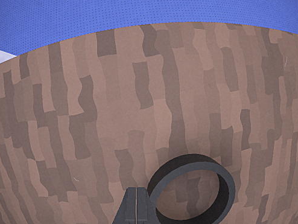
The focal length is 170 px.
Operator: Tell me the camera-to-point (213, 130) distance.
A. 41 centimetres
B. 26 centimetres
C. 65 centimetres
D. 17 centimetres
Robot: D. 17 centimetres
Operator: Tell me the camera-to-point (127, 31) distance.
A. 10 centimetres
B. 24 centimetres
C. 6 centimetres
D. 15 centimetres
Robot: D. 15 centimetres
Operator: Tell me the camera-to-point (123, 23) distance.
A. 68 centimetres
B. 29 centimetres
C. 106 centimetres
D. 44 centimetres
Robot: C. 106 centimetres
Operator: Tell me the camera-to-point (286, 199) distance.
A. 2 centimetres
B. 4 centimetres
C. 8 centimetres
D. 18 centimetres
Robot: D. 18 centimetres
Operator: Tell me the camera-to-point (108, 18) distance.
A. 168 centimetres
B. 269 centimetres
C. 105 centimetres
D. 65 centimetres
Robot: C. 105 centimetres
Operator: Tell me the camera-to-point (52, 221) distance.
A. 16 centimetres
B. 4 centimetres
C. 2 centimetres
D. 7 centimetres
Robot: A. 16 centimetres
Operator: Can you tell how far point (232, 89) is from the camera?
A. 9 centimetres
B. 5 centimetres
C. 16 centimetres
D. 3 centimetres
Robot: C. 16 centimetres
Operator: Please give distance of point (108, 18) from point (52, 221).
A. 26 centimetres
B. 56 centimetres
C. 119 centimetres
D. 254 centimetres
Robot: C. 119 centimetres
